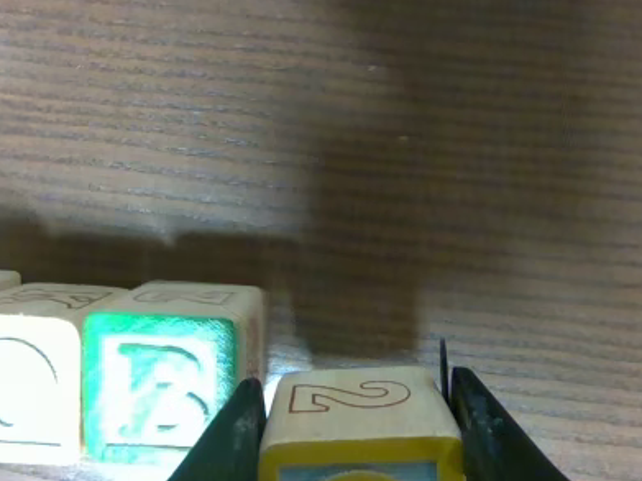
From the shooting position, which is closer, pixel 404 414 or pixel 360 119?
pixel 404 414

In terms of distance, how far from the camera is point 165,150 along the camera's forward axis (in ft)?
0.429

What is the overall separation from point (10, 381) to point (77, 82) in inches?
2.75

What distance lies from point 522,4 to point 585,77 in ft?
0.075

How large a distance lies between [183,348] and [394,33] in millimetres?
85

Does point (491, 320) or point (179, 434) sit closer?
point (179, 434)

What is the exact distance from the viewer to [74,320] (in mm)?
106

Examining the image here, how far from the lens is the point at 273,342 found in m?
0.134

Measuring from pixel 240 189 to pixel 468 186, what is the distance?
0.055m

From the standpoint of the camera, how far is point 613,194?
0.409 feet

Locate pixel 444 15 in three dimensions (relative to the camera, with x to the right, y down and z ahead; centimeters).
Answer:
(2.9, -5.3, 12.3)

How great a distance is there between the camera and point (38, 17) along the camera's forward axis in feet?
0.425

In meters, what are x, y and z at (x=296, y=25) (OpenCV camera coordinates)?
(-0.006, -0.051, 0.126)

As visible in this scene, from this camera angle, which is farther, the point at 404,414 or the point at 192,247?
the point at 192,247

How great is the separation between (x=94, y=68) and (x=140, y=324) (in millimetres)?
66

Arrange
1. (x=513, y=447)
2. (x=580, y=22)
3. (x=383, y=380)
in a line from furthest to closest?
(x=580, y=22)
(x=383, y=380)
(x=513, y=447)

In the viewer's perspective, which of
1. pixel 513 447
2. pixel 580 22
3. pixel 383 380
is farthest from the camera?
pixel 580 22

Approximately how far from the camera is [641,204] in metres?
0.125

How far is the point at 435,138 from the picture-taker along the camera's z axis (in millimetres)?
126

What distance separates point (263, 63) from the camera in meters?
0.127

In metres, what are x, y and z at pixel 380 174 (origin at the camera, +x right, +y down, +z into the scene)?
(0.014, -0.016, 0.128)

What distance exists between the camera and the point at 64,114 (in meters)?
0.131

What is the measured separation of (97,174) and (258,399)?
75 mm
